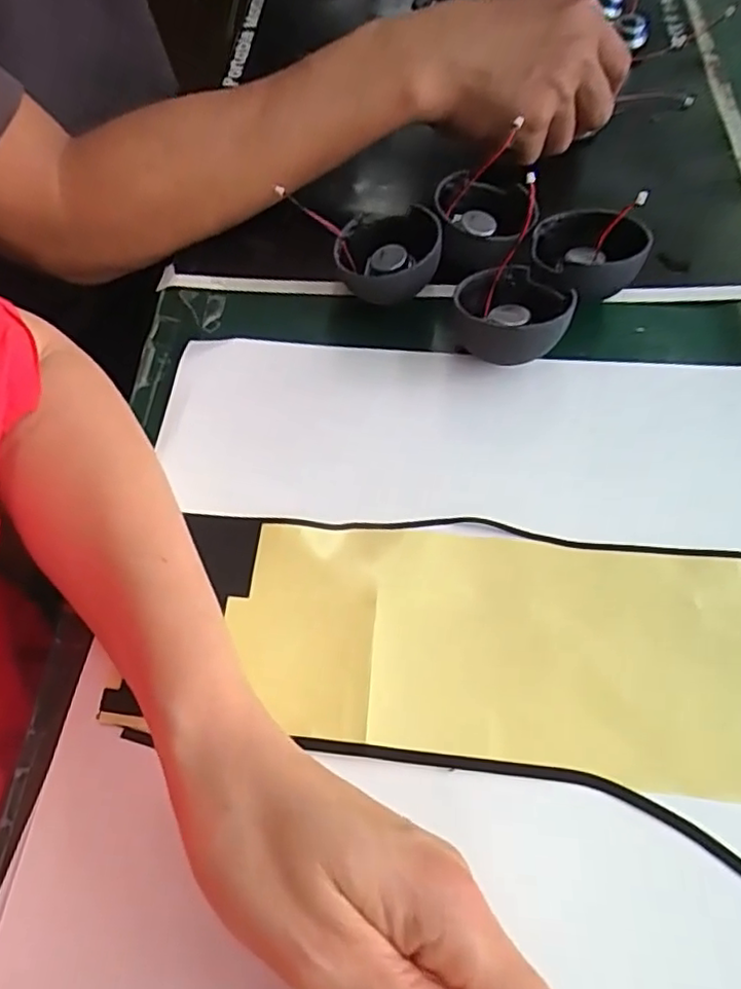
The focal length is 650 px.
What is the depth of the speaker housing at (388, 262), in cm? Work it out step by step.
Edge pixels: (333, 255), (441, 255)
Actual size ≈ 6.4 cm
Size in the image = 441 - 333 = 108 px
Depth = focal length * actual size / size in the image = 650 * 6.4 / 108 = 38.5 cm
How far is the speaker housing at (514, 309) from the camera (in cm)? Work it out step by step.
Edge pixels: (451, 311), (575, 311)
Actual size ≈ 6.8 cm
Size in the image = 575 - 451 = 124 px
Depth = focal length * actual size / size in the image = 650 * 6.8 / 124 = 35.6 cm
